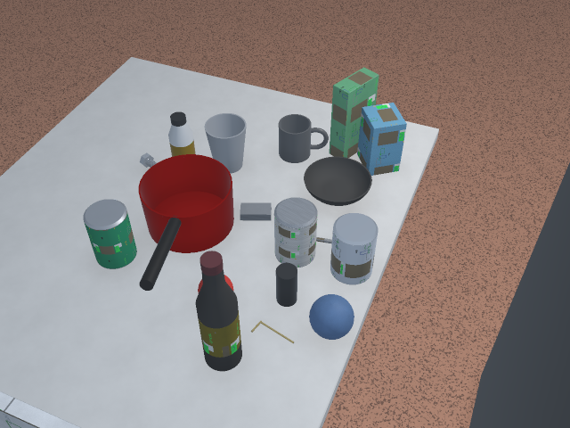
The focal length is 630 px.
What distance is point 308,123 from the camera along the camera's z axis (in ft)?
4.30

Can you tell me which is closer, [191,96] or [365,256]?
[365,256]

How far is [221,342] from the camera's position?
3.026 feet

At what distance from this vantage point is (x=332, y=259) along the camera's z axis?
108.5 cm

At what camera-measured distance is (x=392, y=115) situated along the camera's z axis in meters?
1.24

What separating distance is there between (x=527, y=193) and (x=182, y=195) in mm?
1742

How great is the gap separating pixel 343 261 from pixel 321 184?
26.0cm

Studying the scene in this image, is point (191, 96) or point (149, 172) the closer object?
point (149, 172)

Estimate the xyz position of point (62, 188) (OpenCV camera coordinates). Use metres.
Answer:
(-0.452, -0.052, 1.274)

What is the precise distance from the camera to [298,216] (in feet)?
3.48

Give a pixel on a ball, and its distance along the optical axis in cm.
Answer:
(331, 316), 97.2 cm

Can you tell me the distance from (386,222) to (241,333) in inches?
14.30

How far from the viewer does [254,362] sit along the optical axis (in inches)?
38.95

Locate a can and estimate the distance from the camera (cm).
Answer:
(110, 234), 105.7 cm

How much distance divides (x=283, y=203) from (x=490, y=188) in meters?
1.69

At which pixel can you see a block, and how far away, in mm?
(256, 211), 1202 mm

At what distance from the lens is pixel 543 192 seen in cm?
254.2

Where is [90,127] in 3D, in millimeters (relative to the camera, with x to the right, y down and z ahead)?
(-440, -196, 1418)

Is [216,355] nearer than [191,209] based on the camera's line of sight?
Yes

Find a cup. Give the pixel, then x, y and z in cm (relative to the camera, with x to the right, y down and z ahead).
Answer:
[227,146], at (-11.3, -13.3, 124.1)

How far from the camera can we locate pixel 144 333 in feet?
3.37
